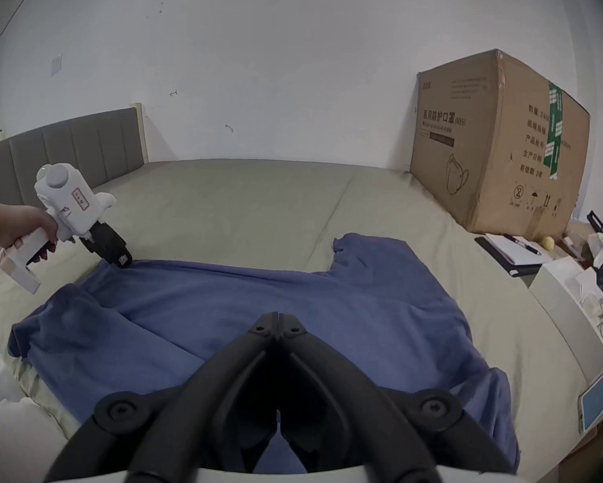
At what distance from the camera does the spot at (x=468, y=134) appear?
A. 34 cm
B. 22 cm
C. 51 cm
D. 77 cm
C
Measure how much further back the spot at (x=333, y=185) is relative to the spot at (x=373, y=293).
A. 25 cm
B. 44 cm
B
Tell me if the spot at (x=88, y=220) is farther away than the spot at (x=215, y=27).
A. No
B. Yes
A
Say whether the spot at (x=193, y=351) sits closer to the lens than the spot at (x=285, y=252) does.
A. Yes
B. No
A
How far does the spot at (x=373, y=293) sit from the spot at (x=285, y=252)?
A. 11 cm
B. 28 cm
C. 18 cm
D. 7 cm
C
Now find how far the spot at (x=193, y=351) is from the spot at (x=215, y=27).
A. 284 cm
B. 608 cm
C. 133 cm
C
